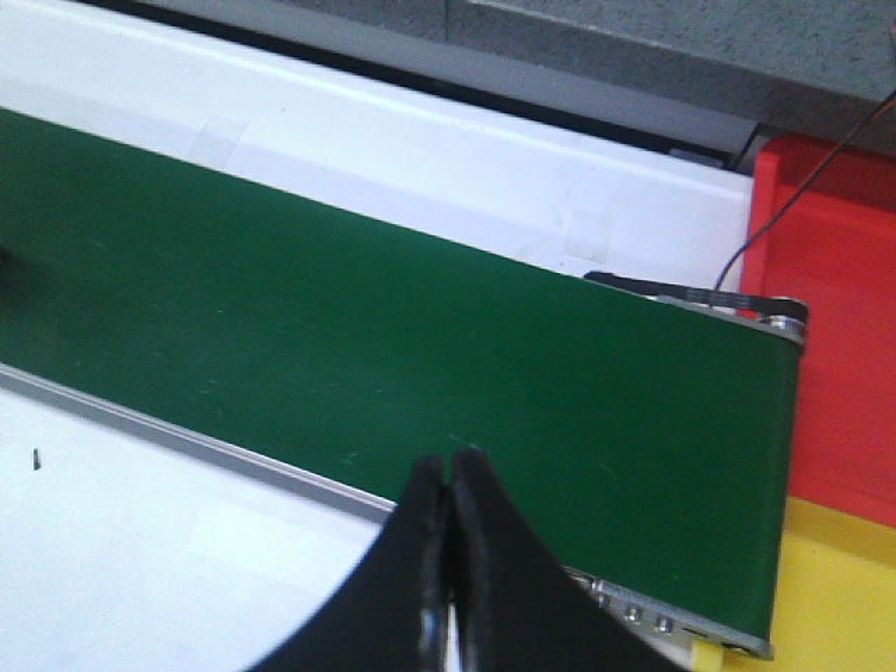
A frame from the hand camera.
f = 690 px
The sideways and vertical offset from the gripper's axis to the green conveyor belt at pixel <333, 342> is 6 centimeters left and 6 centimeters down.
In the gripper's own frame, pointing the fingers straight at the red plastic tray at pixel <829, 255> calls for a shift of 25 centimeters right and 5 centimeters down.
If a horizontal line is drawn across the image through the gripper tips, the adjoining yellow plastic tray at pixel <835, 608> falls below it.
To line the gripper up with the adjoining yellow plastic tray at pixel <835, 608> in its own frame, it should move 20 centimeters right and 20 centimeters down.
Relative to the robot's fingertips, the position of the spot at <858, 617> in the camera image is lower.
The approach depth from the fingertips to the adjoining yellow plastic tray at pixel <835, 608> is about 19 centimeters.
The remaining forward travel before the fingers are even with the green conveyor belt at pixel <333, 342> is 23 centimeters.
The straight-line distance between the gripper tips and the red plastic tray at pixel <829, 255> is 44 centimeters.
